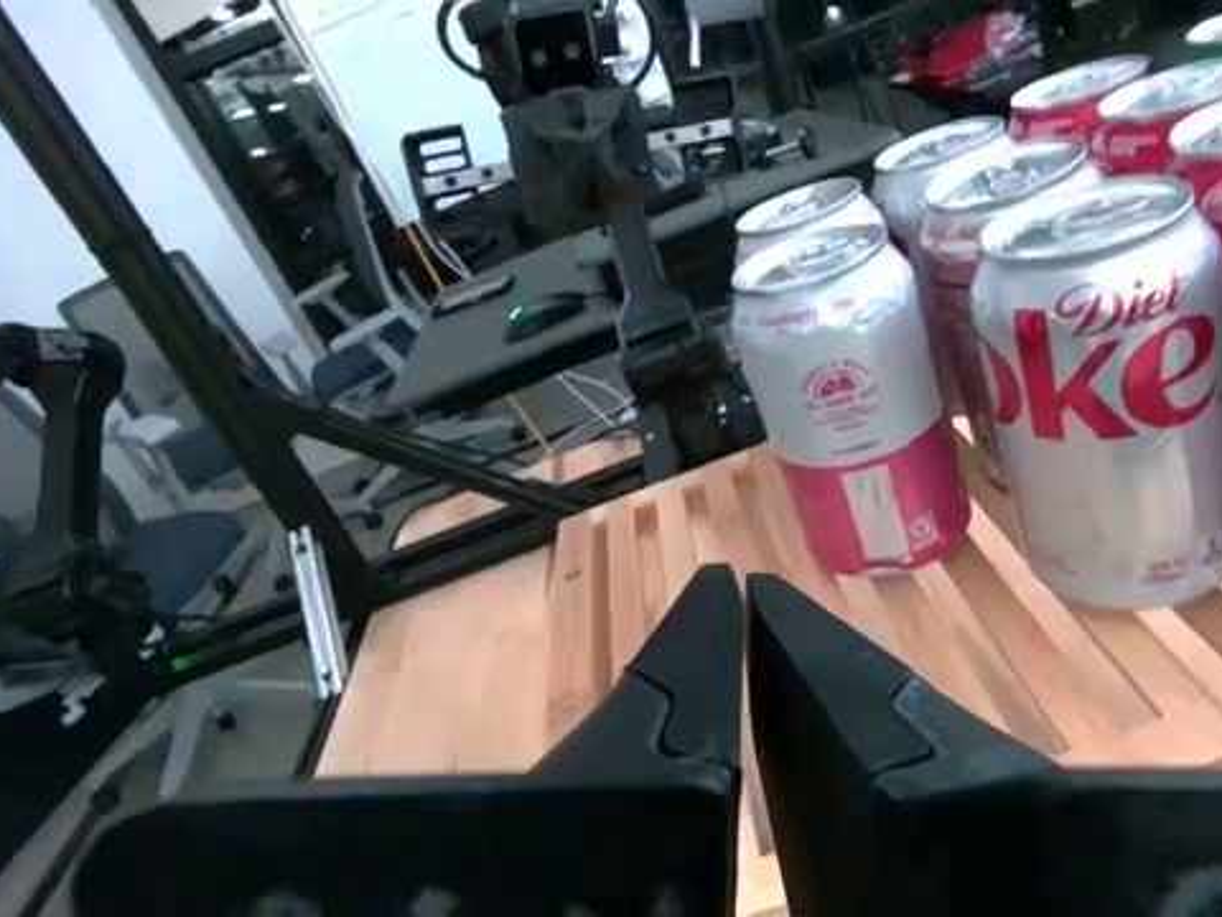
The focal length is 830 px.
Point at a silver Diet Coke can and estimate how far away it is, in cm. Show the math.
Pixel: (821, 205)
Endpoints: (736, 234), (867, 198)
Size in pixels = √((867 − 736)² + (234 − 198)²) = 136 px
True size ≈ 5.4 cm
Depth = focal length × true size ÷ size in pixels = 830 × 5.4 ÷ 136 = 33.0 cm
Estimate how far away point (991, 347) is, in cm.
23.7
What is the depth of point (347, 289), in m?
3.44
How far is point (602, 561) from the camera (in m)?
0.41
